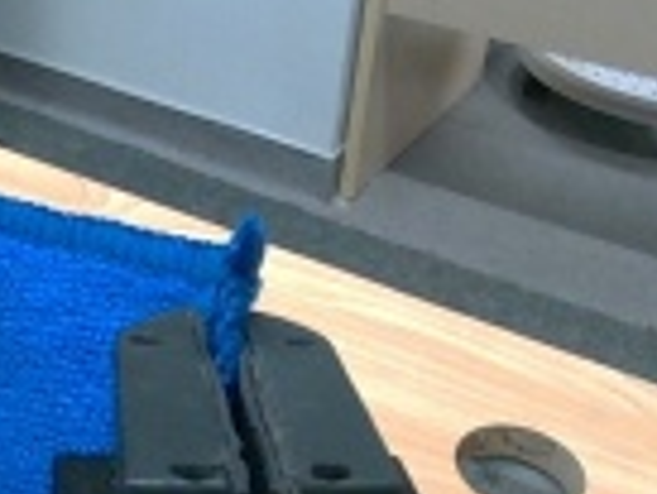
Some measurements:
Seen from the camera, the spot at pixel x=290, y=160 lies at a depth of 1.76 m.
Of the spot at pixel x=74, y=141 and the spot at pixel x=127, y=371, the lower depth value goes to the spot at pixel x=127, y=371.
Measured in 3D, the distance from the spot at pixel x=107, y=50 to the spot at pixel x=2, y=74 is 0.27 m.
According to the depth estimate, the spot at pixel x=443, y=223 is 1.73 m from the camera.
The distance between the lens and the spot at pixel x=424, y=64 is 1.84 m.
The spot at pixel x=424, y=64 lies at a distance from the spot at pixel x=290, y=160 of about 0.28 m.
